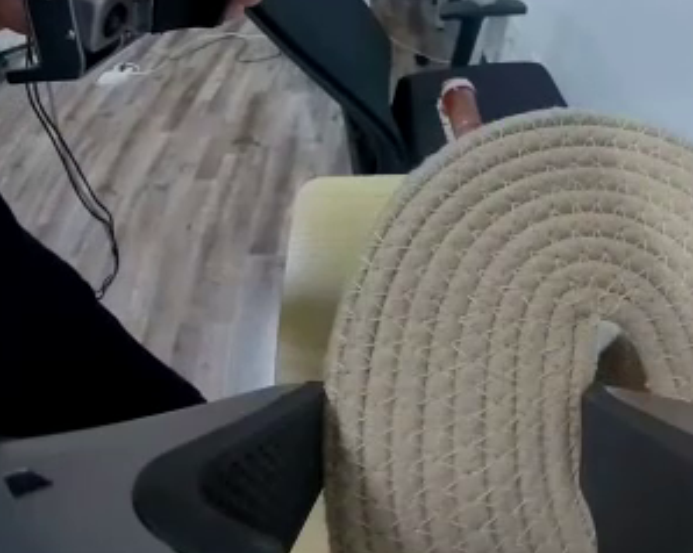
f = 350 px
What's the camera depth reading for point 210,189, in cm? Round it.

136 cm

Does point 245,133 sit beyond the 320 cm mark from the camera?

no

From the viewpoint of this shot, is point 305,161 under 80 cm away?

no

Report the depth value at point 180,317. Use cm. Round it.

114 cm

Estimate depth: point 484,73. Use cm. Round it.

81 cm

